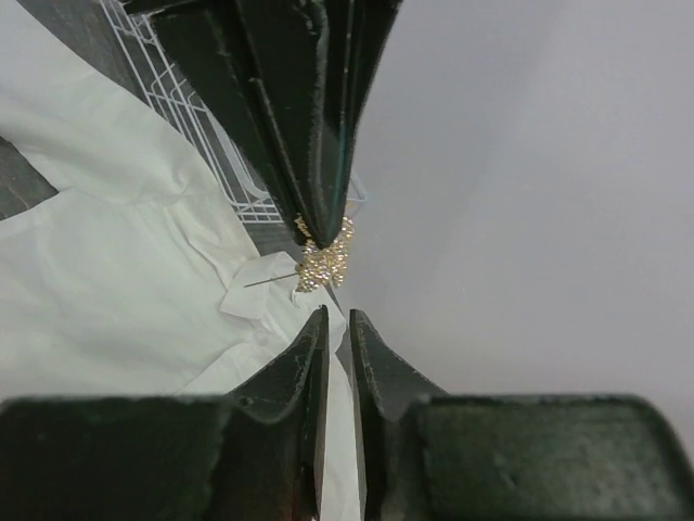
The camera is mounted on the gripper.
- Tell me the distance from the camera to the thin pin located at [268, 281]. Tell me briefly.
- Somewhere near 52.6 centimeters.
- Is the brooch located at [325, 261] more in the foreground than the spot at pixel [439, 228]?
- yes
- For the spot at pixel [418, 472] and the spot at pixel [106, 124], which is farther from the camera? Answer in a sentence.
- The spot at pixel [106, 124] is the farther one.
